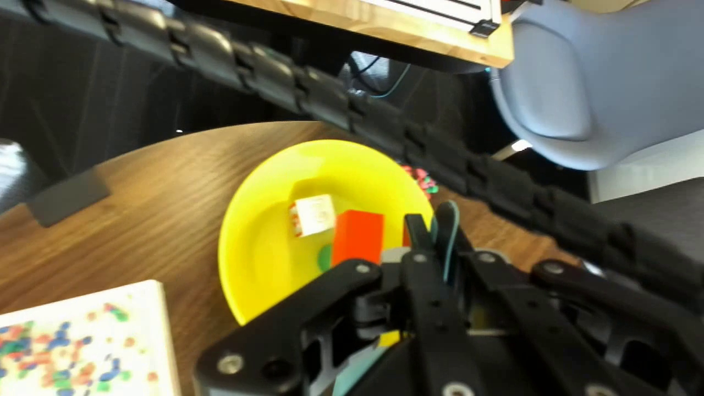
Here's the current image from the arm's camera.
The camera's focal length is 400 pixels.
[INFO] the point at <93, 122> vs the point at <598, 53> farther: point at <598, 53>
[INFO] camera-to-point at <130, 83> distance (metres): 1.3
[INFO] the point at <598, 53>–the point at <130, 83> distance (metres): 1.7
[INFO] camera range to the point at <659, 59> (metres): 1.4
[INFO] depth of the point at <625, 118> (metres): 1.5
